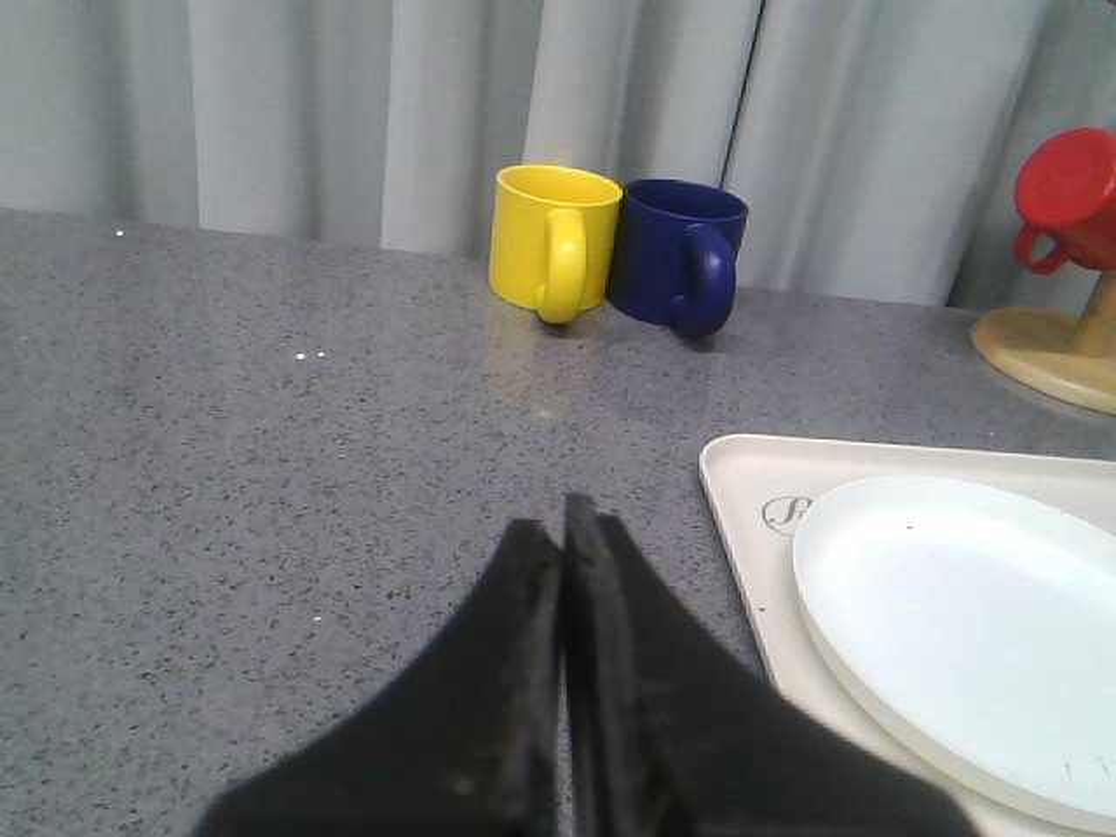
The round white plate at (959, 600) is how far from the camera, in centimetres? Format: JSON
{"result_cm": 38.2}
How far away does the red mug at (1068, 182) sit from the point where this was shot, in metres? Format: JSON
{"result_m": 0.524}
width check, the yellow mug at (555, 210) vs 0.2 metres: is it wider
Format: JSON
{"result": false}
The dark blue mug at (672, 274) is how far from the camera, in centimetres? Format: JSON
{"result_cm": 58.2}
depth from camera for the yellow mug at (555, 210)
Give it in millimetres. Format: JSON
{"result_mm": 560}
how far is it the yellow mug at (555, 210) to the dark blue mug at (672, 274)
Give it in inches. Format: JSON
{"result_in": 3.6}
